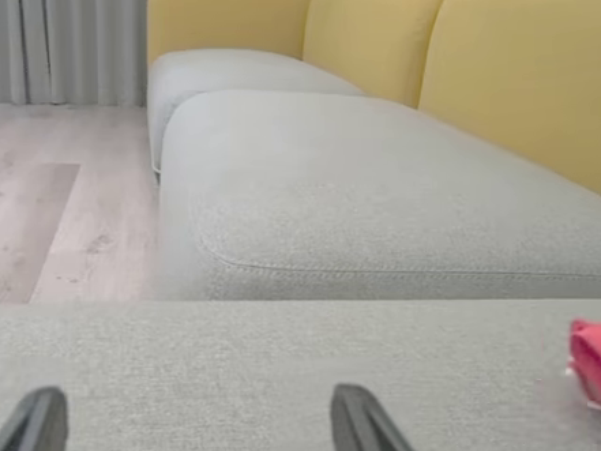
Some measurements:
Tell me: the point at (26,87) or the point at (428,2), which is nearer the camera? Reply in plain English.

Going with the point at (428,2).

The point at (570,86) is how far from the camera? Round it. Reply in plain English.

Around 4 feet.

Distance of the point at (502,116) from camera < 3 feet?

No.

